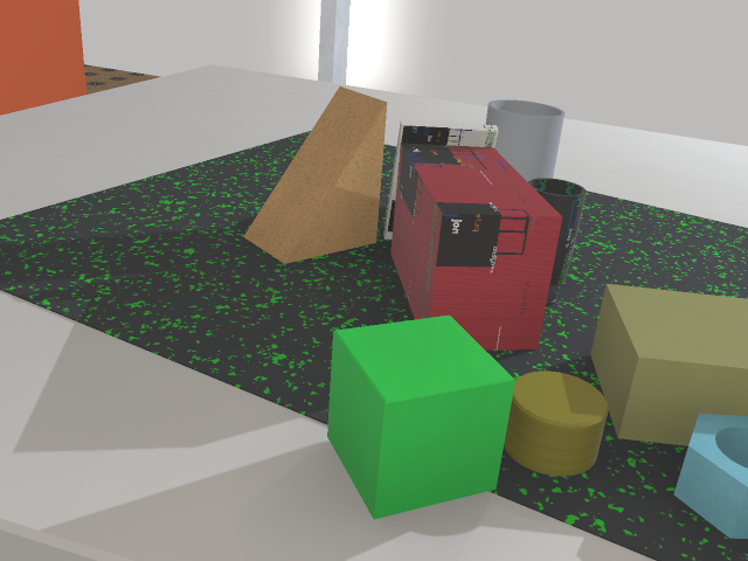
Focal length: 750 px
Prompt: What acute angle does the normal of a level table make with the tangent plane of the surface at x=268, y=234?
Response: 37°

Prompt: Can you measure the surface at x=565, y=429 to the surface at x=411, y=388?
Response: 6 centimetres

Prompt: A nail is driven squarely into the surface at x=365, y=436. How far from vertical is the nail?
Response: 90°

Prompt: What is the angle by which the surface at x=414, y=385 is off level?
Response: 0°

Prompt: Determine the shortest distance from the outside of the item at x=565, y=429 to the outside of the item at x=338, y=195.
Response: 16 centimetres

